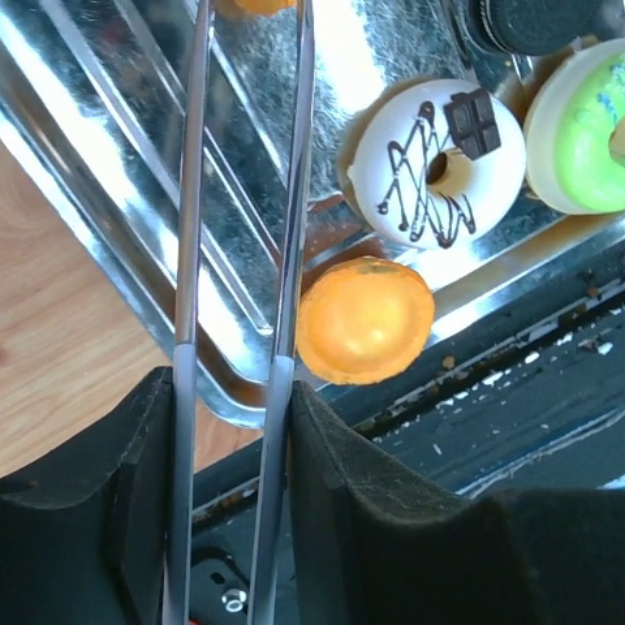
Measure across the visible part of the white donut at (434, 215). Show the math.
Actual size ≈ 6.6 cm
Edges: (374, 114), (501, 218)
Size in the image = √((501 − 374)² + (218 − 114)²) = 164 px
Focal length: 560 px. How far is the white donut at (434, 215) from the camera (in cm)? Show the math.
Distance = focal length × actual size / size in the image = 560 × 6.6 / 164 = 22.5 cm
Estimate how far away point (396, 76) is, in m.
0.227
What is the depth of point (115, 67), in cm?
21.3
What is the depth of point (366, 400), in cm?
31.9
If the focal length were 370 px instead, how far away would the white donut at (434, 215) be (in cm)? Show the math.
Distance = focal length × actual size / size in the image = 370 × 6.6 / 164 = 14.9 cm
